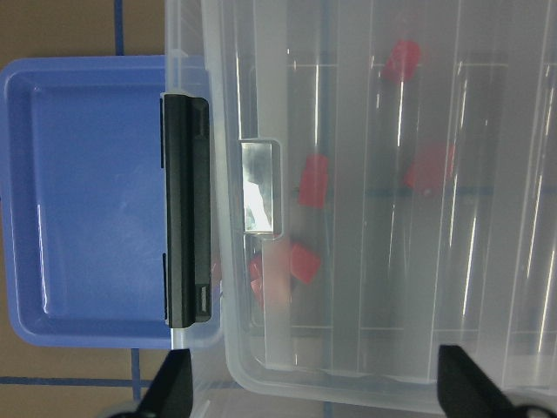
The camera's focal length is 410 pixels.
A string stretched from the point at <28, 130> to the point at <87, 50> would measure 11.7 cm.
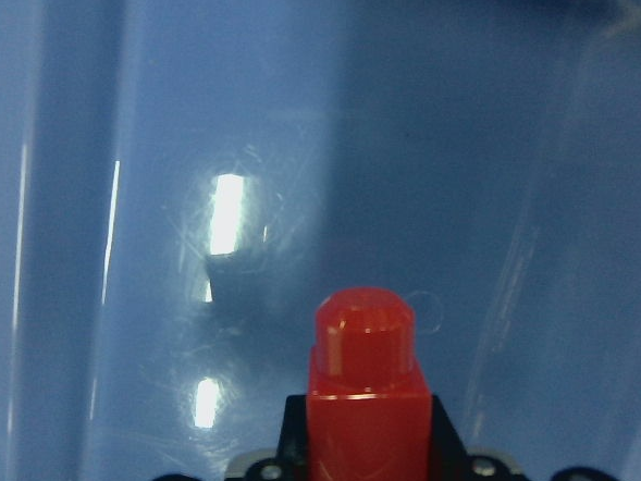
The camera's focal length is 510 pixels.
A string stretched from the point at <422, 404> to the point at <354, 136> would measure 9.0 cm.
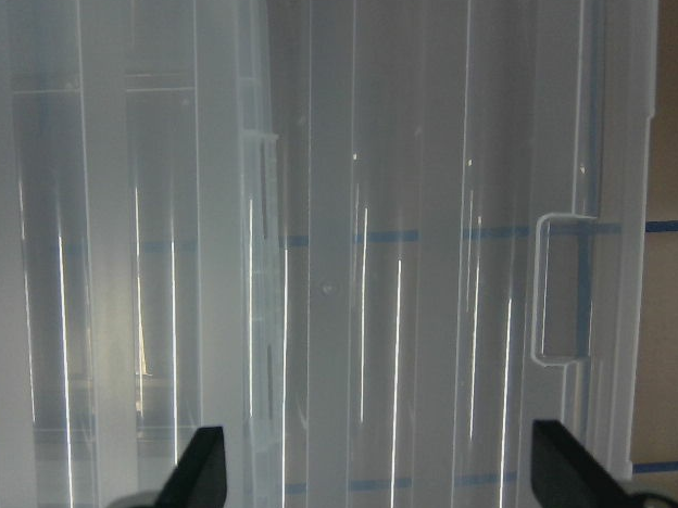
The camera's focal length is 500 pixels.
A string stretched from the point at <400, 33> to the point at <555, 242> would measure 23.6 cm.
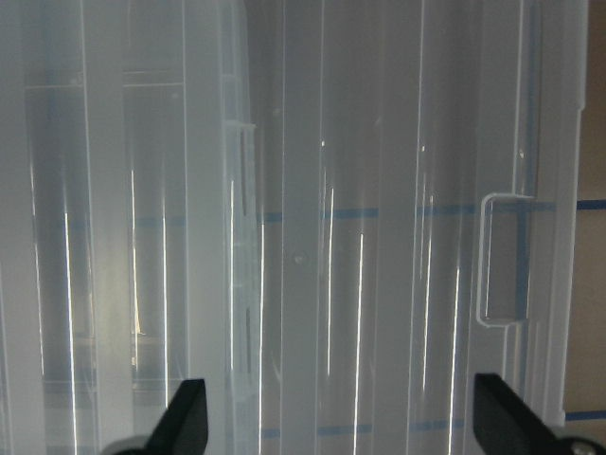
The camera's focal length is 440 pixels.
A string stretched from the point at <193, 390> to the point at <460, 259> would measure 38.9 cm.
